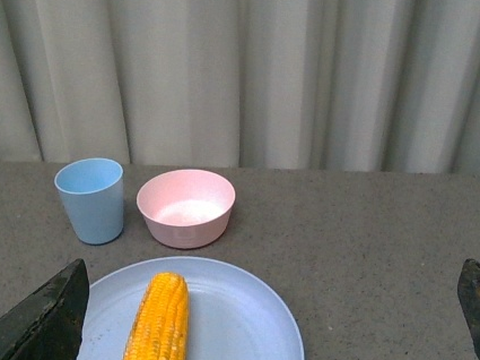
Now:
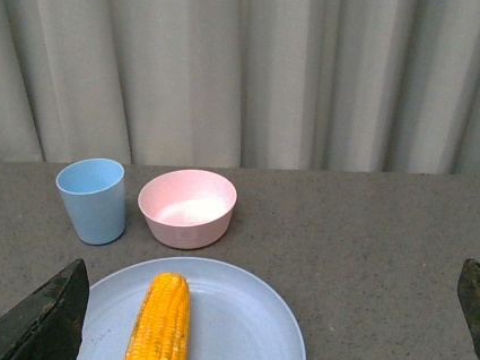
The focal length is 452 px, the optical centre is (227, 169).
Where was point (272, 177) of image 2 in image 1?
[271, 176]
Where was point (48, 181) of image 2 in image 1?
[46, 181]
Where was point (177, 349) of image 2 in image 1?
[176, 348]
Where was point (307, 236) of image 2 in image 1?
[306, 235]
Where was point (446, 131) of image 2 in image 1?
[445, 131]
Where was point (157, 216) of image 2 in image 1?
[156, 216]
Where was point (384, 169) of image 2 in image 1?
[383, 168]
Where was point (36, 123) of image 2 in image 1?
[35, 123]
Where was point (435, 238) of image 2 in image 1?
[433, 237]
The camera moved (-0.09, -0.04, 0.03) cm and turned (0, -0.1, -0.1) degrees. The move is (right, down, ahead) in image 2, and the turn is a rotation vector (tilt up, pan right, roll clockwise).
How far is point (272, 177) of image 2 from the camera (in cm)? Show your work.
In image 1: (271, 176)
Lens distortion: small
Corrected for the turn = (271, 176) rotated by (0, 0.1, 0.1) degrees = (272, 176)
Shift in y = 176 - 177 = -1 px, too small to triangulate
Depth ≈ 67.2 cm
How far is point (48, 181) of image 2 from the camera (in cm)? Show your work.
In image 1: (46, 181)
Lens distortion: small
Corrected for the turn = (46, 181) rotated by (0, 0.1, 0.1) degrees = (47, 181)
Shift in x = 47 - 48 = -1 px, too small to triangulate
Depth ≈ 66.1 cm
